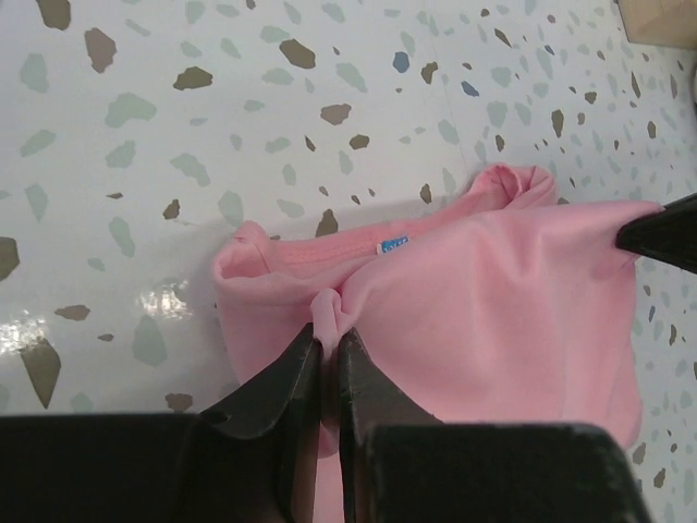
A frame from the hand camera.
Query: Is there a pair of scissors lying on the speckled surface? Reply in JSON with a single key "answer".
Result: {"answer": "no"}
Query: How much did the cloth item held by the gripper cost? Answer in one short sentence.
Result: I can't tell its price from the photo.
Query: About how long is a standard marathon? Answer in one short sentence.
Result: A marathon is about 42.2 kilometres long.
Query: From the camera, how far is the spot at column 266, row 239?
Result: 7.2 in
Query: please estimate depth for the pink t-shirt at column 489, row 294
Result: 7.6 in
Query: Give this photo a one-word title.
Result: Laundry
